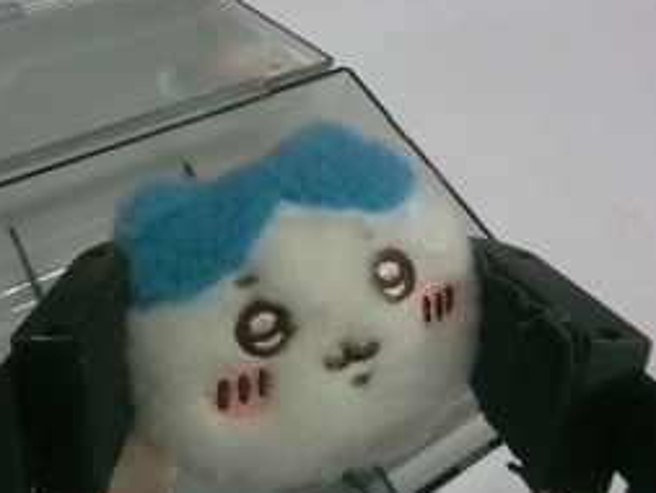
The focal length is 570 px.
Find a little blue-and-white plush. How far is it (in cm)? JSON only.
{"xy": [304, 312], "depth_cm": 7.4}
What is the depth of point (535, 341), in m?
0.073
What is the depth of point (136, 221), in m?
0.080
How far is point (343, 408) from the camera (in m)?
0.075
